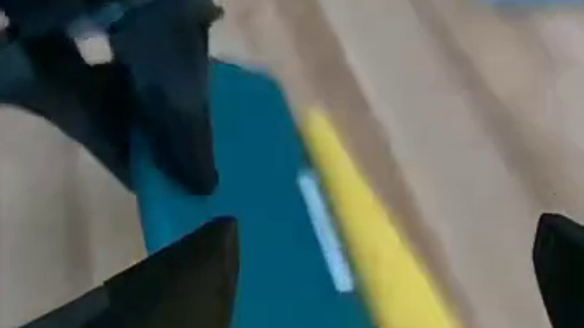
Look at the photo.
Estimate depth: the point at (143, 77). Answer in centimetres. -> ~21.7 cm
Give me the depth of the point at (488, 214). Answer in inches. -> ~12.2 in
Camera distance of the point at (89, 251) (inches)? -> ~11.5 in
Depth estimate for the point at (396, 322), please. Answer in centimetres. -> ~26.1 cm
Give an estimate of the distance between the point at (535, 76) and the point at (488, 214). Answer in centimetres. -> ~12.8 cm
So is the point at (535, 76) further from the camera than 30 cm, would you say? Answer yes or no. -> yes
